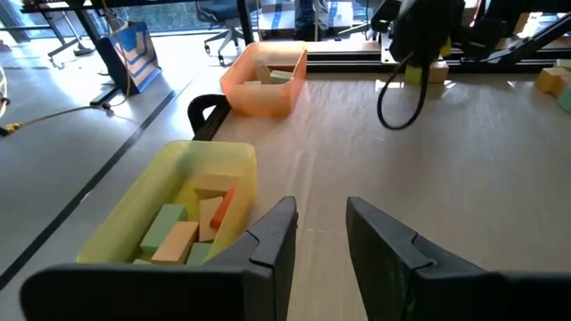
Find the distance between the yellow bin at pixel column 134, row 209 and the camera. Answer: about 12.8 inches
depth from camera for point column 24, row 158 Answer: about 78.9 inches
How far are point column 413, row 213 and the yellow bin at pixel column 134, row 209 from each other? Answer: about 12.6 inches
